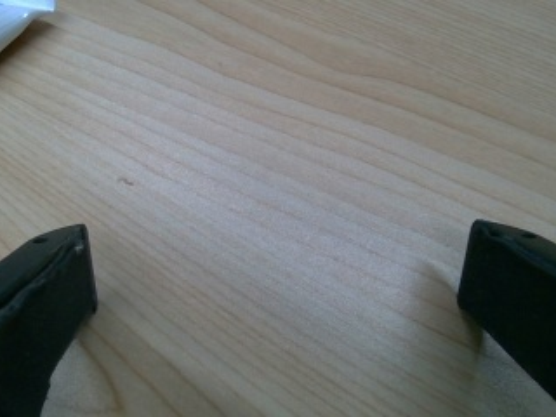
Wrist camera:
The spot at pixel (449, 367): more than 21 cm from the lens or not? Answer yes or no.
no
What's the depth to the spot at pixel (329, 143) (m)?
I'd estimate 0.121 m.
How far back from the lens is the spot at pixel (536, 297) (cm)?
Around 7.2 cm.
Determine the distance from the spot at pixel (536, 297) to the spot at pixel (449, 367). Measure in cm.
Just about 3.2 cm.
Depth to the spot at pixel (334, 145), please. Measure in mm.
About 121 mm.
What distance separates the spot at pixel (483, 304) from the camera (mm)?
Approximately 84 mm.
